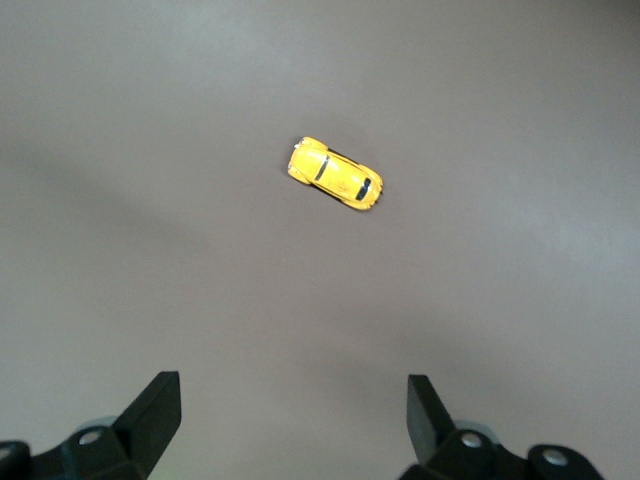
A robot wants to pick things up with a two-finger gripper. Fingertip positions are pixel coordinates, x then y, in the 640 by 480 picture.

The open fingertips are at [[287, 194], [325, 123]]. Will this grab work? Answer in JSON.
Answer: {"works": true}

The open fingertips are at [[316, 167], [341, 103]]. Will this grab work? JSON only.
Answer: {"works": false, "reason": "finger_hits_object"}

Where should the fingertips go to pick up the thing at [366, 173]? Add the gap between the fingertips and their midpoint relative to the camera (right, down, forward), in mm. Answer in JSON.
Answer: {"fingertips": [[323, 200], [348, 149]], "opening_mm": 63, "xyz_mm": [15, -74, 434]}

